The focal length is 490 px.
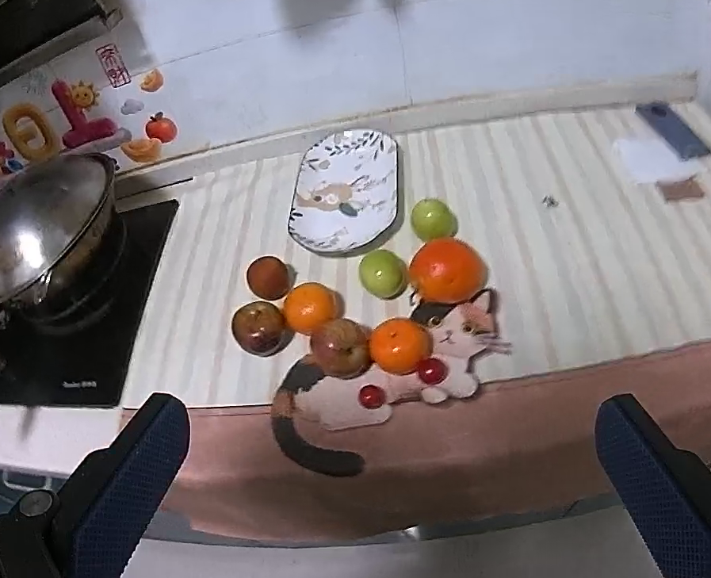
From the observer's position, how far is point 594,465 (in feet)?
1.61

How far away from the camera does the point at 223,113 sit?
79.5 centimetres

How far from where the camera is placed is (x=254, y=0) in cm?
63.3

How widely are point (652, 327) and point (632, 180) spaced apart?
0.26 m

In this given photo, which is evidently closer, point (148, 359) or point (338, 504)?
point (338, 504)

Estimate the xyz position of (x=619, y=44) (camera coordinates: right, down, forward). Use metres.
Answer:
(0.444, -0.412, 0.669)

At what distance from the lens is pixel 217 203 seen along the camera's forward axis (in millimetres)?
818

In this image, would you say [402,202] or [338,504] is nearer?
[338,504]

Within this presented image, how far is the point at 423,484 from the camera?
49.7 centimetres

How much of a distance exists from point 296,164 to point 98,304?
1.347 ft

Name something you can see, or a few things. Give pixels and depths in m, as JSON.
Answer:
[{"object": "phone", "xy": [672, 130], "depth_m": 0.676}, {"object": "cat-shaped mat", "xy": [386, 392], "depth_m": 0.538}, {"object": "largest", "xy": [449, 269], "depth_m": 0.547}, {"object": "lidded wok", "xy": [38, 234], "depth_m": 0.586}, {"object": "empty oval patterned plate", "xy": [345, 190], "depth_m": 0.751}]

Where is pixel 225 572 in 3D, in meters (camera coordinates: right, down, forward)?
(-0.366, 0.777, 1.151)

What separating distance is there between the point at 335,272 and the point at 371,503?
1.000 ft

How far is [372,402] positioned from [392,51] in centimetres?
53.2

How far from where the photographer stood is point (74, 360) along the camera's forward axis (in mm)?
667

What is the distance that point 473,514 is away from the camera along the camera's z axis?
21.95 inches

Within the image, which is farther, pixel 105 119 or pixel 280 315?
pixel 105 119

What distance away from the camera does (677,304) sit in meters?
0.50
